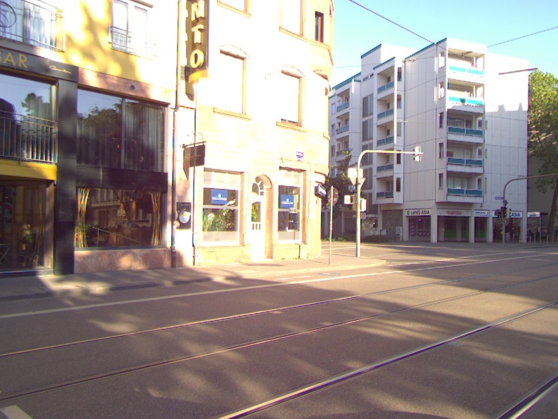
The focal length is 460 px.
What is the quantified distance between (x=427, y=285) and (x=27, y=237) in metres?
10.2

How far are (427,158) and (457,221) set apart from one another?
10.1 meters

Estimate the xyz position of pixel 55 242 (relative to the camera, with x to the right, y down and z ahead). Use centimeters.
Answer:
(-582, 82, 1187)

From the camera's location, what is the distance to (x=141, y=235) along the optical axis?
1555 cm

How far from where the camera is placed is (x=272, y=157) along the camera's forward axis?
1775 cm

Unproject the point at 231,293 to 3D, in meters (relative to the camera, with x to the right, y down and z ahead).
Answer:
(-0.99, 1.68, 9.65)

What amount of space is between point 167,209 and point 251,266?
3.11 m

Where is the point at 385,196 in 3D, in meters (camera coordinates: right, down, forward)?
(11.14, -1.33, 48.98)

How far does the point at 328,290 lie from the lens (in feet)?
33.1

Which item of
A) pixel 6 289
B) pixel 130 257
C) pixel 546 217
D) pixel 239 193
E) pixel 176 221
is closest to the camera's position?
pixel 6 289

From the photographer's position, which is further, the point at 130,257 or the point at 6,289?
the point at 130,257

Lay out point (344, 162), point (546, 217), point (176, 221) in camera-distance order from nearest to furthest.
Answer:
point (176, 221), point (344, 162), point (546, 217)

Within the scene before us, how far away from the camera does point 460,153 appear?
46196 mm

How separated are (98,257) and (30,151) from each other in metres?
3.20

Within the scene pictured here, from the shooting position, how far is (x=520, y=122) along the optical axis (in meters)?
49.1

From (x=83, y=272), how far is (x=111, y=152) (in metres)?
3.60

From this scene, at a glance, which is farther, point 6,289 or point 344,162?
point 344,162

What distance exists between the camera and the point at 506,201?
158ft

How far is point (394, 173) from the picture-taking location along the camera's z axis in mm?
48415

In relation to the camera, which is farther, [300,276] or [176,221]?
[176,221]

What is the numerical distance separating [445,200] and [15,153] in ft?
134

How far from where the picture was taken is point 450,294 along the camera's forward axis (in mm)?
9880

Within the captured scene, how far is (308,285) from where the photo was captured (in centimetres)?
1090
